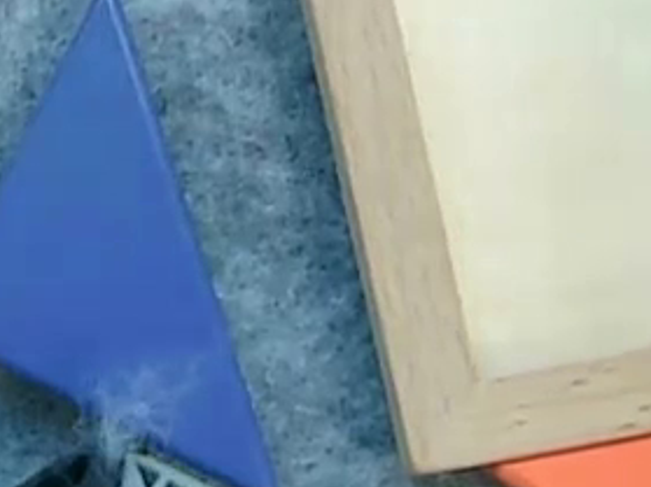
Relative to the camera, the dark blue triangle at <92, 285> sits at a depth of 11.9cm.
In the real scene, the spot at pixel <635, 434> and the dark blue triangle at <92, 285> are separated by 6.3cm, point to point.
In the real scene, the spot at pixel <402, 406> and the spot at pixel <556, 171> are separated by 3.4cm, point to point.
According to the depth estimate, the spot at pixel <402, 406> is 12.3cm from the camera.
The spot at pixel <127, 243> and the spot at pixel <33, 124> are 1.8cm apart.
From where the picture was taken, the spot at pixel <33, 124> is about 12.2cm away.
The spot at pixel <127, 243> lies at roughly 12.0cm from the camera.
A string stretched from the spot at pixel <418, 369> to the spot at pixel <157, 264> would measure 3.2cm.
